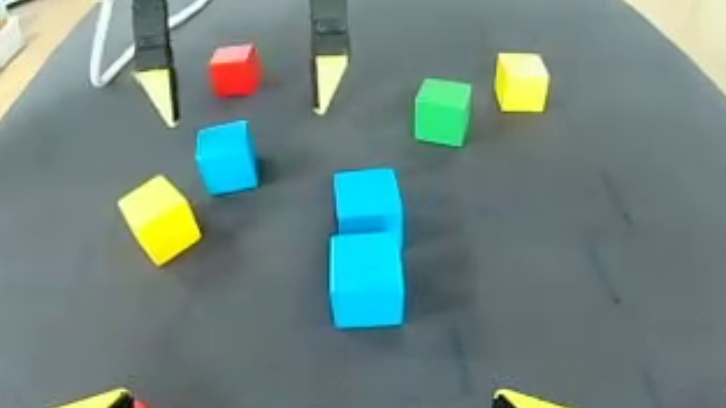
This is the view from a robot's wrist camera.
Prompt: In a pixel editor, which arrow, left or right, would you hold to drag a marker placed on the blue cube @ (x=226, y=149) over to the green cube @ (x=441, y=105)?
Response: right

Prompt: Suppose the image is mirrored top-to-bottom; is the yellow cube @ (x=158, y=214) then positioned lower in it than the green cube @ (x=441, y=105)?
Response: no

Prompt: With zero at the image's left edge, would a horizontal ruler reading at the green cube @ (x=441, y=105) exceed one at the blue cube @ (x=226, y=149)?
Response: yes

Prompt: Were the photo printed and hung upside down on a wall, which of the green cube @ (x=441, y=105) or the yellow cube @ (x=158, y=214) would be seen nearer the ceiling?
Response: the yellow cube

